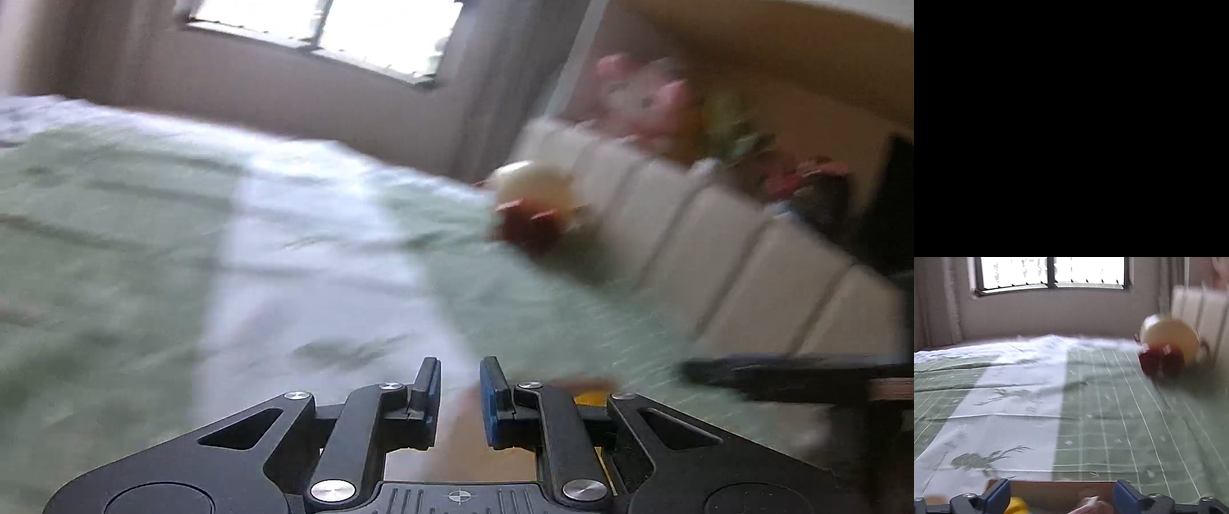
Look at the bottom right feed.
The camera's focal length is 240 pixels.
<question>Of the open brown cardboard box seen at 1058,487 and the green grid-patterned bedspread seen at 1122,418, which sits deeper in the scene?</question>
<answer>the green grid-patterned bedspread</answer>
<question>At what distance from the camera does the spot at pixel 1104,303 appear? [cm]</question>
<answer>202.6 centimetres</answer>
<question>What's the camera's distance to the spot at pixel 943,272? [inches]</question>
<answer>71.3 inches</answer>
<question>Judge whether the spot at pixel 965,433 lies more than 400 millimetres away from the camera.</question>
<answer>yes</answer>
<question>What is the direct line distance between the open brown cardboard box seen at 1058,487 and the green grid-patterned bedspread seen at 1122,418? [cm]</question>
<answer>29.9 centimetres</answer>
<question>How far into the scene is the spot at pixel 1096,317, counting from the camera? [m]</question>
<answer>2.077 metres</answer>
